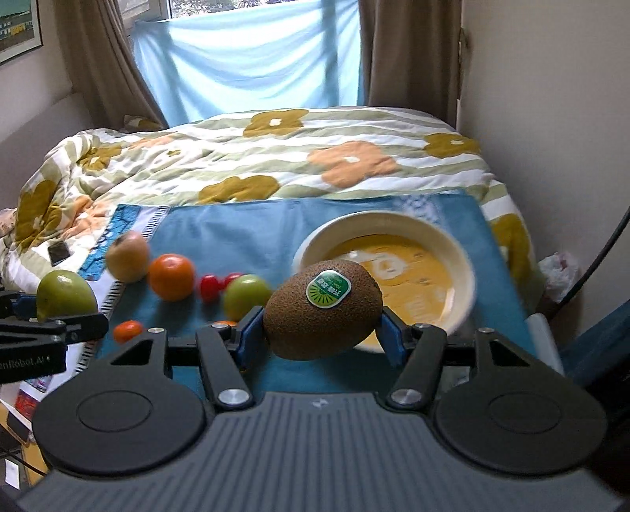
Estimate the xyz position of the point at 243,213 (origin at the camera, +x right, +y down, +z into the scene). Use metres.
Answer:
(-0.121, -0.048, 0.460)

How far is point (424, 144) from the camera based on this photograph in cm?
100.7

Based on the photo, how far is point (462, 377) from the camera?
0.798 feet

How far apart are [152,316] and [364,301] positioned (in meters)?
0.311

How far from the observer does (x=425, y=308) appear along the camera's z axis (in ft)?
1.007

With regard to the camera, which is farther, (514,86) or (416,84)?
(416,84)

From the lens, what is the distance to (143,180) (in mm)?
978

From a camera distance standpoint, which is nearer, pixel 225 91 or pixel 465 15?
pixel 465 15

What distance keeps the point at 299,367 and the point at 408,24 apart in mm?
1488

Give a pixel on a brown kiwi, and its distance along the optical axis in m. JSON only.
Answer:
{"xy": [323, 309], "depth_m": 0.121}

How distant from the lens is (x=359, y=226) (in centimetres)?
38.8

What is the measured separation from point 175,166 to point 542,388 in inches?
46.45

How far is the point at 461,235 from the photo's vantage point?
15.20 inches

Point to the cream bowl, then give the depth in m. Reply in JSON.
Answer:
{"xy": [461, 264], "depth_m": 0.320}

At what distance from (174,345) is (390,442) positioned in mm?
75

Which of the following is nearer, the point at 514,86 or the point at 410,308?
the point at 410,308

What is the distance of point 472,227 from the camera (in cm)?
39.6

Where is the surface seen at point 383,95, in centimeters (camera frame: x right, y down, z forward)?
(33.8, -77.5, 137.3)

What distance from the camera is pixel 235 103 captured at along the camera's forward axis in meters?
1.538
